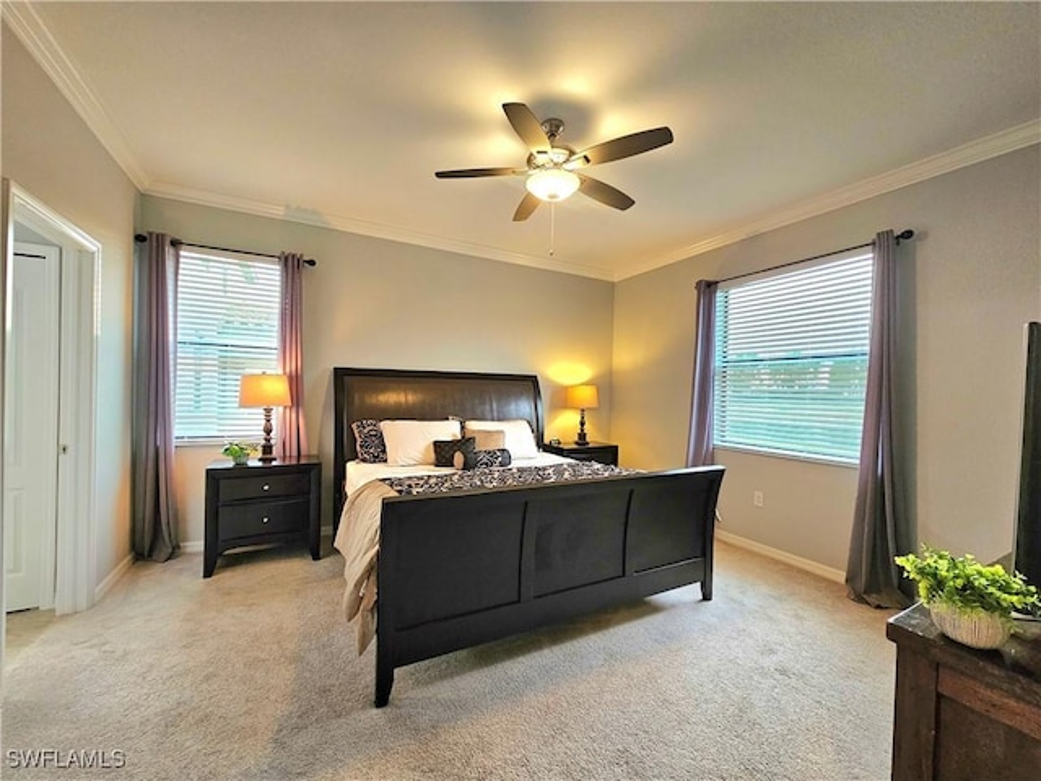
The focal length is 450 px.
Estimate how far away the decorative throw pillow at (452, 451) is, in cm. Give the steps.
Edges: (433, 453), (475, 453)
Real size ≈ 33.6 cm
Size in pixels = 475 − 433 = 42 px
Distance = focal length × real size / size in pixels = 450 × 33.6 / 42 = 360.0 cm
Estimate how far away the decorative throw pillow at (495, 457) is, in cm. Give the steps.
Edges: (474, 461), (511, 458)
Real size ≈ 29.9 cm
Size in pixels = √((511 − 474)² + (461 − 458)²) = 37 px
Distance = focal length × real size / size in pixels = 450 × 29.9 / 37 = 363.6 cm
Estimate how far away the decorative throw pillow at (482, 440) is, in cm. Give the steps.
Edges: (464, 437), (505, 437)
Real size ≈ 34.3 cm
Size in pixels = 505 − 464 = 41 px
Distance = focal length × real size / size in pixels = 450 × 34.3 / 41 = 376.5 cm
